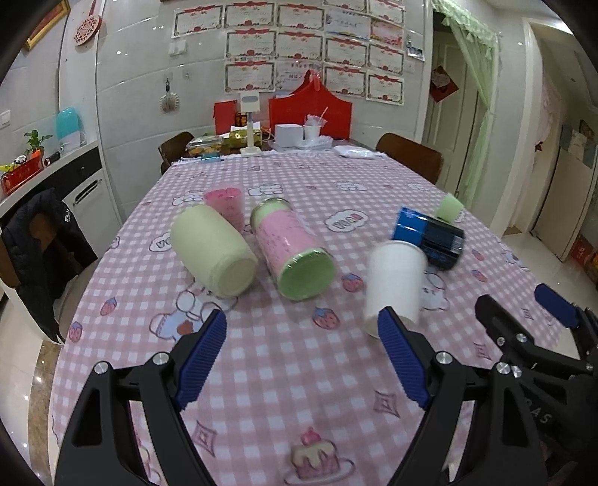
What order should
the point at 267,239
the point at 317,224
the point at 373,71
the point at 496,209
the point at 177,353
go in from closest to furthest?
the point at 177,353 → the point at 267,239 → the point at 317,224 → the point at 373,71 → the point at 496,209

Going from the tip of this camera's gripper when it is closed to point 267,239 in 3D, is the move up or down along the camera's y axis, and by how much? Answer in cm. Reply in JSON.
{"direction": "up", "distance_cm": 4.7}

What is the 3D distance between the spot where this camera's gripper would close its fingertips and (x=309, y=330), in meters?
0.105

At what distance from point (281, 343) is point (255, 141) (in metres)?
0.814

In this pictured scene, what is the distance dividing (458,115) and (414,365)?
249.0cm

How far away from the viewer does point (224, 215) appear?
1.033 ft

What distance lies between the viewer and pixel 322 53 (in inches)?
36.51

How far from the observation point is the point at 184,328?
0.696 ft

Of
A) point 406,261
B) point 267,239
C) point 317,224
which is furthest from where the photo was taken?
point 317,224

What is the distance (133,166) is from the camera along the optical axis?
3.475ft

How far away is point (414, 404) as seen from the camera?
0.510 ft

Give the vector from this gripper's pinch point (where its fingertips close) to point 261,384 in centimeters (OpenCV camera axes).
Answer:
(-3.4, 8.2, 4.5)

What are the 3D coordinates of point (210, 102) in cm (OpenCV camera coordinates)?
(-48.3, -79.0, 98.5)

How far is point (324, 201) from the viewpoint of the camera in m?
0.460

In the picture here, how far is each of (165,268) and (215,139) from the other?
2.277ft

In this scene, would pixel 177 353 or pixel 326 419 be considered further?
pixel 326 419

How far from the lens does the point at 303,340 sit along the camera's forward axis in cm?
21.5

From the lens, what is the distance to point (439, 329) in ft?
0.726

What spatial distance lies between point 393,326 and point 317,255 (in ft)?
0.436

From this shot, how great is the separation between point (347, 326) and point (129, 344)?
0.241m

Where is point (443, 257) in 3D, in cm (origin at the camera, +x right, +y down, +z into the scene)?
(20.2, 1.0, 28.0)

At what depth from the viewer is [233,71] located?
907mm

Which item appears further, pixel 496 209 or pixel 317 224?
pixel 496 209

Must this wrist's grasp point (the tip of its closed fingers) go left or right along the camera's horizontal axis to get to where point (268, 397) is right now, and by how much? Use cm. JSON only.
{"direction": "left", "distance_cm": 2.7}

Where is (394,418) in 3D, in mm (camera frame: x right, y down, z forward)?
(81, 145, 147)

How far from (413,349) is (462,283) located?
0.282 m

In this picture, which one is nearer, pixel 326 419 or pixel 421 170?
pixel 326 419
